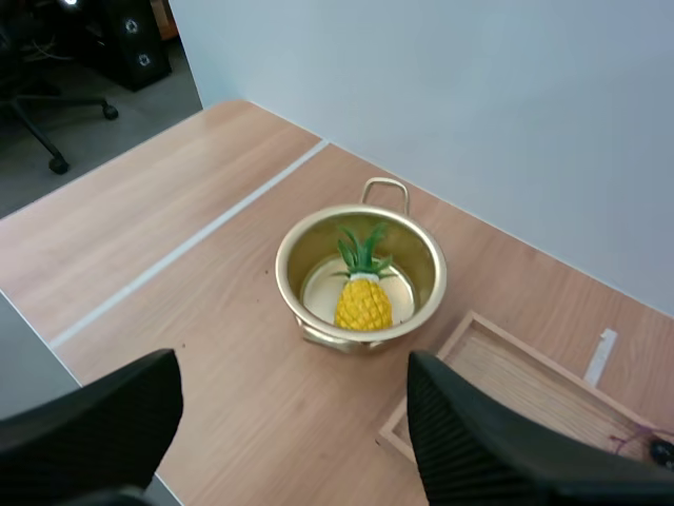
| pixel x=134, y=277 compared to pixel x=524, y=106, nearer | pixel x=524, y=106 |
| pixel x=132, y=80 compared to pixel x=269, y=263, nearer | pixel x=269, y=263 |
| lens-to-pixel x=107, y=31 distance | 1.77 metres |
| viewer distance to pixel x=197, y=215 | 0.53 metres |
| direct distance pixel x=107, y=31–pixel x=132, y=80 | 0.22 metres |
